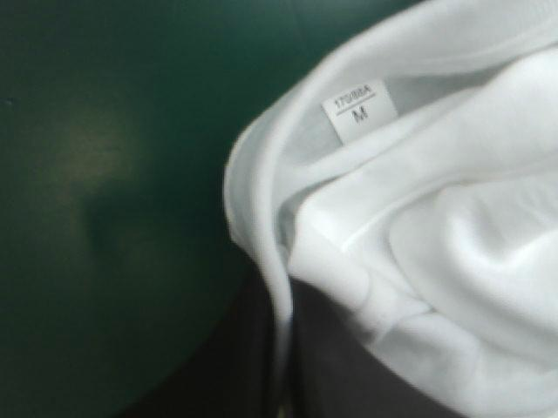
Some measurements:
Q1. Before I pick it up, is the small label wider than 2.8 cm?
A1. no

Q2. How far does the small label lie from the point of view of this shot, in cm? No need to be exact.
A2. About 10 cm.

